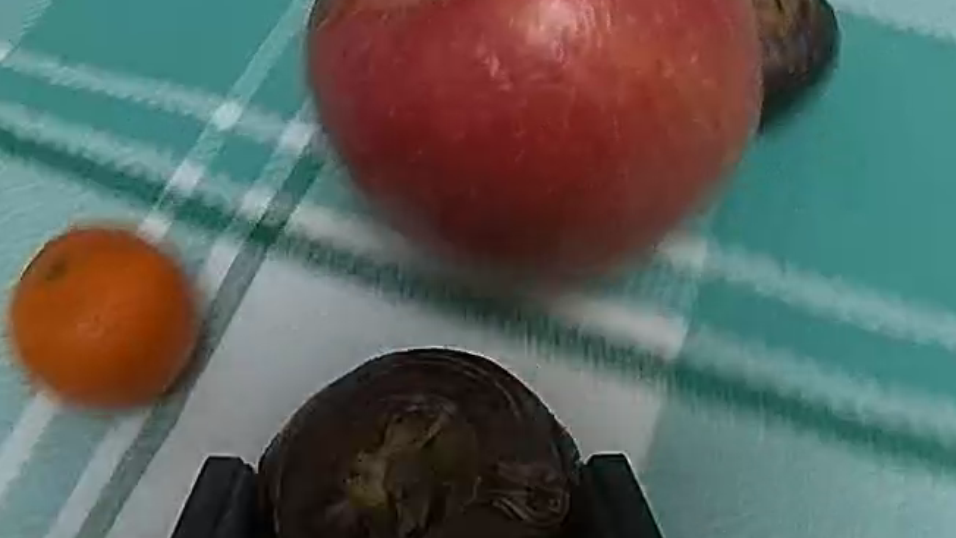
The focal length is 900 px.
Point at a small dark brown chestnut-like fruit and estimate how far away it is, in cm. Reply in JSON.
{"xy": [415, 494], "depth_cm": 10.7}
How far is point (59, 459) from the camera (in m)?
0.145
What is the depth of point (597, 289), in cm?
14.9
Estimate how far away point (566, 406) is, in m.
0.139
